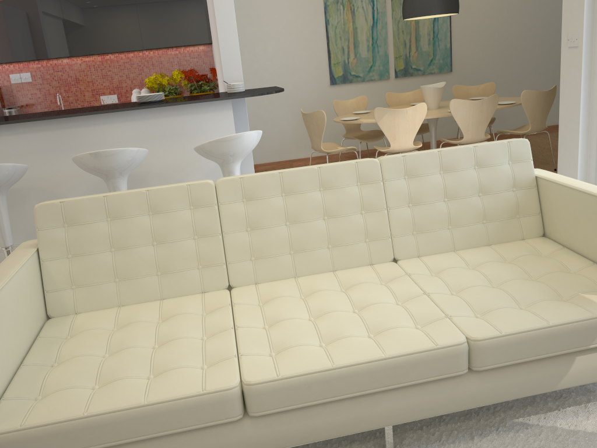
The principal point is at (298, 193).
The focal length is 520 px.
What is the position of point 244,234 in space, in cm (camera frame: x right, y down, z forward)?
(-25, 19, 235)

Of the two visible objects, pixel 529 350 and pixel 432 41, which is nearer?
pixel 529 350

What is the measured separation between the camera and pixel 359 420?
1.75 meters

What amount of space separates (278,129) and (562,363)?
5387 millimetres

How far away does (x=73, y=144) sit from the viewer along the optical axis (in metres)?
3.53

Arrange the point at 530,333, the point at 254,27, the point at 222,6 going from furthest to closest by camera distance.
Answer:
1. the point at 254,27
2. the point at 222,6
3. the point at 530,333

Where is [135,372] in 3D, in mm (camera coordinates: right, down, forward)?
(-561, 616, 1777)

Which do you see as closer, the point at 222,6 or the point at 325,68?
the point at 222,6

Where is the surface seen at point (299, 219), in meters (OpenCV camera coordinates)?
(0.01, 0.12, 2.39)

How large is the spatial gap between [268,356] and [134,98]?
5092mm

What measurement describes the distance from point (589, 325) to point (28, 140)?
3.39m

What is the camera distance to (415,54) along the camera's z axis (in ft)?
22.9

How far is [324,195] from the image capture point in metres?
2.41

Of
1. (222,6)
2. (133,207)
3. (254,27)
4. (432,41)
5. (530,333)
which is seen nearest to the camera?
(530,333)

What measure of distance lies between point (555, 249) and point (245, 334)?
150 cm

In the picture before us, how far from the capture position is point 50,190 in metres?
3.58

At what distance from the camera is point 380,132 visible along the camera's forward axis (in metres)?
6.16

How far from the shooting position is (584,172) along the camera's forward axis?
4.28m

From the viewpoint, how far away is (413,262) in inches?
95.0

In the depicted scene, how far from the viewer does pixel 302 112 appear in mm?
5402

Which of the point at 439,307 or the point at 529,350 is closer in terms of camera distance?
the point at 529,350

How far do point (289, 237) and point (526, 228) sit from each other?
1178mm

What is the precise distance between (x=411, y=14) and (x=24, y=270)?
4587 mm
